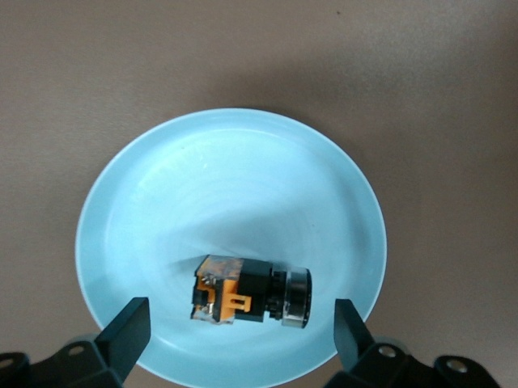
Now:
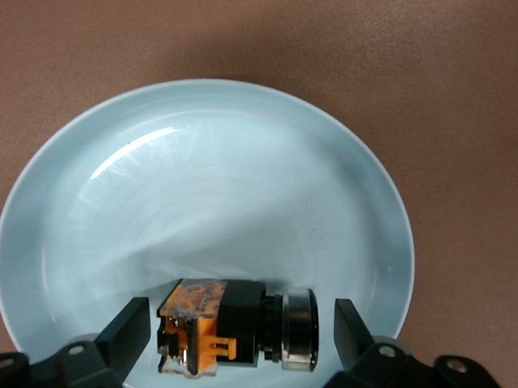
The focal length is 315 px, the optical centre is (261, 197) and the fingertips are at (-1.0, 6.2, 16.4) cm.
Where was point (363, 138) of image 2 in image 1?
[355, 160]
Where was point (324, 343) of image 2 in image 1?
[316, 312]
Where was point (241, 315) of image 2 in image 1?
[255, 281]
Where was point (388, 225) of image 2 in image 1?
[369, 227]
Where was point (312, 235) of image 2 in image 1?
[311, 229]
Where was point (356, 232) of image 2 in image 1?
[345, 230]
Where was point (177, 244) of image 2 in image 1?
[208, 226]
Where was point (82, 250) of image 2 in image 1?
[136, 225]
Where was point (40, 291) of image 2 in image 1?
[102, 253]
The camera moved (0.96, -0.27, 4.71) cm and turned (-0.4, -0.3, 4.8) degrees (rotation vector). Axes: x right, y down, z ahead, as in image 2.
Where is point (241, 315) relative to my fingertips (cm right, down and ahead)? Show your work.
Match in image 1: (255, 281)
Lens distortion: small
Without the rotation = (255, 281) rotated by (0.4, 0.3, -4.8) degrees = (264, 279)
Disparity in y = 279 - 315 = -36 px
Pixels from centre = 279 - 197 = 82 px
Depth = (focal length * move down - pixels from centre * move ahead) / disparity = (315 * (-0.27) - 82 * 4.71) / (-36) = (-85.05 - 386.22) / (-36) = -471.27 / (-36) = 13.1 cm
Right of the camera = (x - centre x) * depth / focal length = (241 - 261) * 13.1 / 315 = -0.8 cm
Down from the camera = (y - centre y) * depth / focal length = (315 - 197) * 13.1 / 315 = 4.9 cm
From the fingertips = (right, down, depth) - fingertips = (-0.8, 4.9, 13.1) - (-1.0, 6.2, 16.4) = (0.2, -1.3, -3.3) cm
Between the fingers? maybe
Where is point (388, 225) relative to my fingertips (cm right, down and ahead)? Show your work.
Match in image 1: (369, 227)
Lens distortion: small
Without the rotation = (369, 227) rotated by (0.4, 0.3, -4.8) degrees = (373, 216)
Disparity in x = 373 - 388 = -15 px
Pixels from centre = 373 - 261 = 112 px
Depth = (focal length * move right - pixels from centre * move ahead) / disparity = (315 * 0.96 - 112 * 4.71) / (-15) = (302.4 - 527.52) / (-15) = -225.12 / (-15) = 15.0 cm
Right of the camera = (x - centre x) * depth / focal length = (388 - 261) * 15.0 / 315 = 6.0 cm
Down from the camera = (y - centre y) * depth / focal length = (225 - 197) * 15.0 / 315 = 1.3 cm
From the fingertips = (right, down, depth) - fingertips = (6.0, 1.3, 15.0) - (-1.0, 6.2, 16.4) = (7.0, -4.9, -1.4) cm
Between the fingers? no
